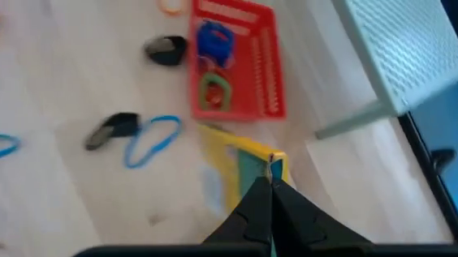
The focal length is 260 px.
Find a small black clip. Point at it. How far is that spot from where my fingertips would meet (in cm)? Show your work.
Where the fingertips would meet: pixel (273, 189), depth ~ 10.9 cm
Small black clip: pixel (121, 125), depth ~ 26.4 cm
Forward = object depth - fingertip depth = 26.4 - 10.9 = 15.5 cm
Right of the fingertips ~ -13.7 cm
Down from the fingertips ~ -3.8 cm
Distance = sqrt(forward**2 + right**2 + down**2) = sqrt(15.5**2 + (-13.7)**2 + (-3.8)**2) = 21.0 cm
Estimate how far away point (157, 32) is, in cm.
32.4
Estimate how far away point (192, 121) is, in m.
0.32
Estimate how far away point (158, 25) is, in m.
0.33
